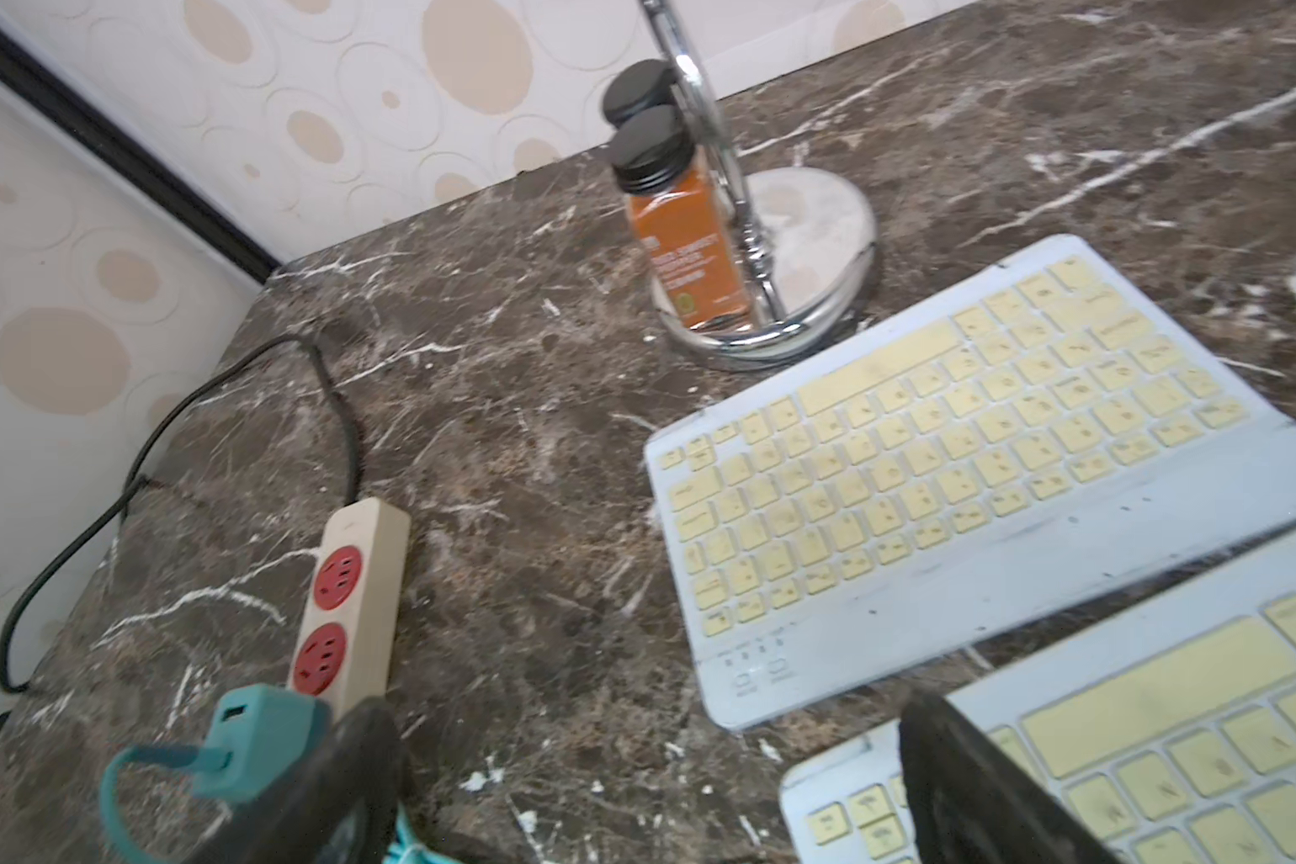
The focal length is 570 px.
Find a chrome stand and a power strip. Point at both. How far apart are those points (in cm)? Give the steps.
Chrome stand: pixel (804, 231), depth ≈ 33.9 cm
Power strip: pixel (350, 610), depth ≈ 32.8 cm
Gap across the image ≈ 33.9 cm
Depth gap = 33.9 - 32.8 = 1.1 cm
Total distance = √(gap across the image² + depth gap²) = √(33.9² + 1.1²) = 33.9 cm
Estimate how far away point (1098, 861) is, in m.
0.06
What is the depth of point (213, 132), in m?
0.62
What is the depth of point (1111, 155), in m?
0.30
